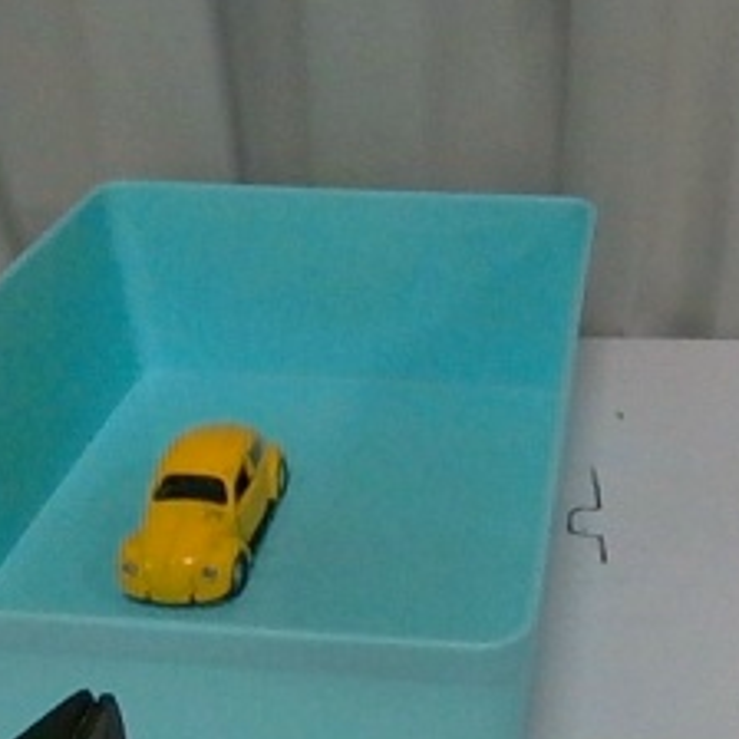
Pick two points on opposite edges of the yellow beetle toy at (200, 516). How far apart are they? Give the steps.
True span ~ 4.5 cm
Edges: (149, 492), (256, 543)
Span in the image = sqrt((256 - 149)**2 + (543 - 492)**2) = 119 px
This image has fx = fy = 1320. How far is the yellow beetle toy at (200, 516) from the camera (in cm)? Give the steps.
Depth = focal length * true span / span in the image = 1320 * 4.5 / 119 = 49.9 cm
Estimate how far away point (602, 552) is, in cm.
54.7
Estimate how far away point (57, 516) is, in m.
0.550
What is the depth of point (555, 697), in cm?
46.7
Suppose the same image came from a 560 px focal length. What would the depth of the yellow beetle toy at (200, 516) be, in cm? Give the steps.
Depth = focal length * true span / span in the image = 560 * 4.5 / 119 = 21.2 cm
